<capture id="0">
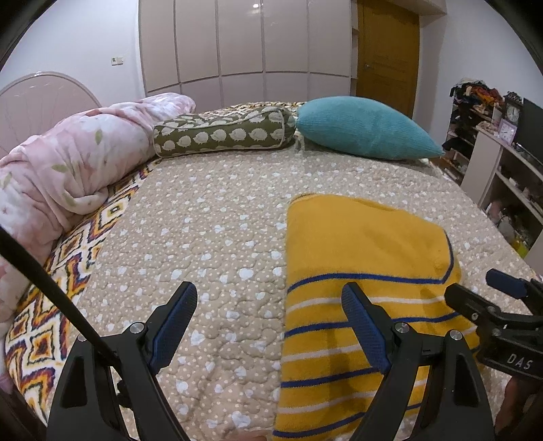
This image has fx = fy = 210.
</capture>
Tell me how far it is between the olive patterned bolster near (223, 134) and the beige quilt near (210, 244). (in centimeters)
approx. 34.3 cm
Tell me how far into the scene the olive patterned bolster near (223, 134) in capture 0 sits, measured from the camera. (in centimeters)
approx. 50.3 cm
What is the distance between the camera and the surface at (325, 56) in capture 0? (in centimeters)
approx. 146.2 cm
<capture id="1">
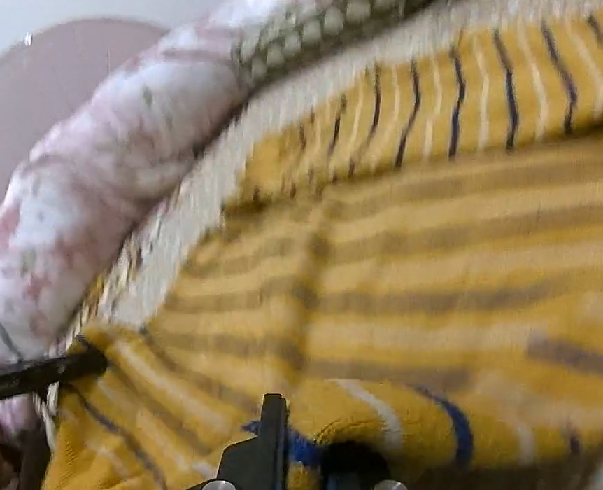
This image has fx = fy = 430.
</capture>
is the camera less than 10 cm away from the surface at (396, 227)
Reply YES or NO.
NO
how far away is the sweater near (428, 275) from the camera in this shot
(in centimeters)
approx. 22.4 cm
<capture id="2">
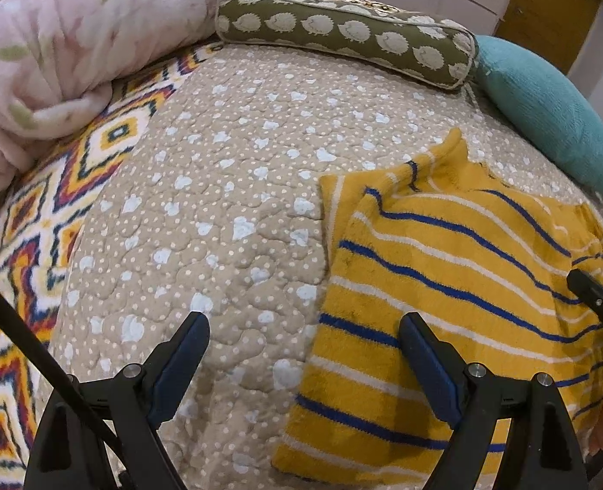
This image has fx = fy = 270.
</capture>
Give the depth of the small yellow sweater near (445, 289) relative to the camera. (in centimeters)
approx. 13.2 cm
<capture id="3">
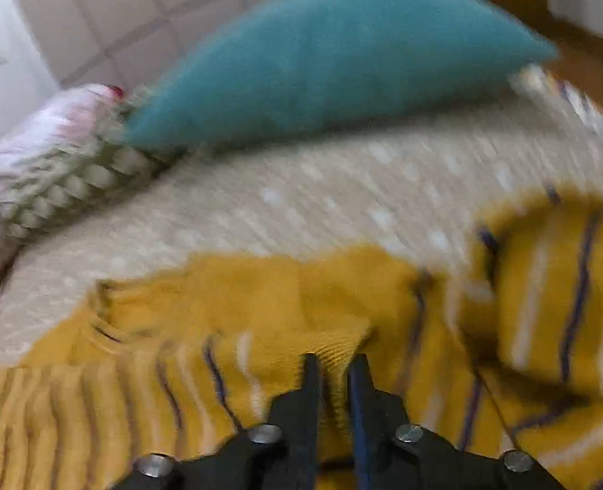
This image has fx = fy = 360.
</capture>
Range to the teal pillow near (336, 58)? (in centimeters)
approx. 28.2 cm
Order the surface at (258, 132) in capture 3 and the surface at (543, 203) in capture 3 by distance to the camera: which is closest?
the surface at (543, 203) in capture 3
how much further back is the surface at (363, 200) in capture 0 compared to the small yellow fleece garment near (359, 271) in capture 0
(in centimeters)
approx. 8.1 cm
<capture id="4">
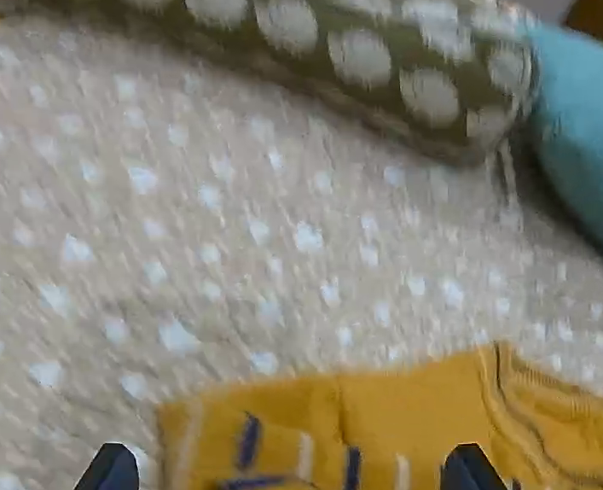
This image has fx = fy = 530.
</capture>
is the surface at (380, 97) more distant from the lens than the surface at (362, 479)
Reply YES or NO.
YES
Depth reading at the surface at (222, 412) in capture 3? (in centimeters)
approx. 15.3 cm
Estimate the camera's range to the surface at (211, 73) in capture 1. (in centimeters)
approx. 82.3 cm
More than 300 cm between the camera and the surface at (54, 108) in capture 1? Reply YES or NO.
NO
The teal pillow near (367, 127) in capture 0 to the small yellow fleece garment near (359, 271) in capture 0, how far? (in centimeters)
approx. 43.0 cm
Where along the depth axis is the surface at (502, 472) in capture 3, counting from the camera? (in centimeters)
approx. 5.5 cm
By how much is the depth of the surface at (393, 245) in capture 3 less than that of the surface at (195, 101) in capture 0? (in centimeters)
154.7 cm
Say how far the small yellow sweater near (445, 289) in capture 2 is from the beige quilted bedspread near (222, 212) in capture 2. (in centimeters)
approx. 15.3 cm
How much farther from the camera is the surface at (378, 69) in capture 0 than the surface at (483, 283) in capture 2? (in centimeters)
177.9 cm
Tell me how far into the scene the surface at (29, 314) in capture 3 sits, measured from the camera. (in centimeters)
approx. 36.8 cm
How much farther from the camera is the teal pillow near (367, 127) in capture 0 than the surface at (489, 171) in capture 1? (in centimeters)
19.8 cm
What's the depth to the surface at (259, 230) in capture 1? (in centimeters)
approx. 39.5 cm
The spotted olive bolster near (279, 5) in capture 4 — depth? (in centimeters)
approx. 33.1 cm
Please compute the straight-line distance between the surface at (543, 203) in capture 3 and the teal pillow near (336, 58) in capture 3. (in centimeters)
approx. 22.6 cm
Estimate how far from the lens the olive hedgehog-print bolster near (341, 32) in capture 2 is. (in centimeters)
approx. 27.4 cm
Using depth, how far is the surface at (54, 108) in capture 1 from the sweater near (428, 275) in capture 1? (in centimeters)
approx. 166.5 cm
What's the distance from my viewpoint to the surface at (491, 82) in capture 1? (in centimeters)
approx. 28.8 cm
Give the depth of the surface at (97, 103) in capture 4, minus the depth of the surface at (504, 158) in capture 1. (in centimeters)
6.4 cm
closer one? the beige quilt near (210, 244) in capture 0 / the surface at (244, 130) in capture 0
the beige quilt near (210, 244) in capture 0
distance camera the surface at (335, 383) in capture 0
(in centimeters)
approx. 11.1 cm
